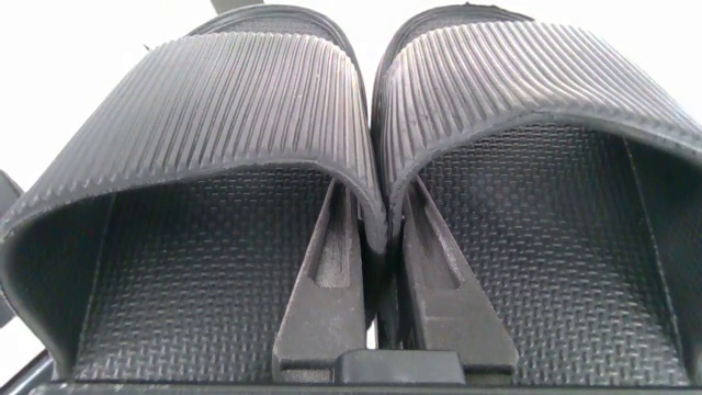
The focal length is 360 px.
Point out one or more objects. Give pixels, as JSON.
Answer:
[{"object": "black slippers", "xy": [263, 110]}]

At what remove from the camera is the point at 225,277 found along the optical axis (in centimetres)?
11.2
